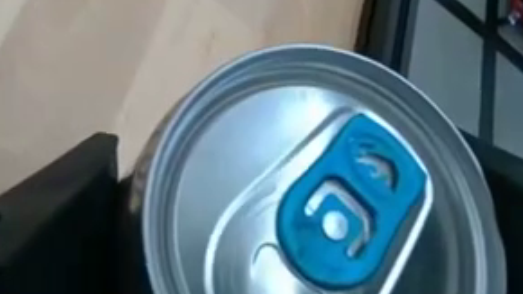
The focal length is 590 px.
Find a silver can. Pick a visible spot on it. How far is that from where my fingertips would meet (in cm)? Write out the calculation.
Where the fingertips would meet: at (270, 169), depth ≈ 10.9 cm
Silver can: at (312, 206), depth ≈ 9.4 cm
Forward = object depth − fingertip depth = 9.4 − 10.9 = -1.5 cm
Right of the fingertips ≈ 0.5 cm
Down from the fingertips ≈ 0.3 cm
Distance = √(forward² + right² + down²) = √((-1.5)² + 0.5² + 0.3²) = 1.6 cm
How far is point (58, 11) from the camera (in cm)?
21.7
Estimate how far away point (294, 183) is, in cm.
9.4
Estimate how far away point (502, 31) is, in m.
2.052
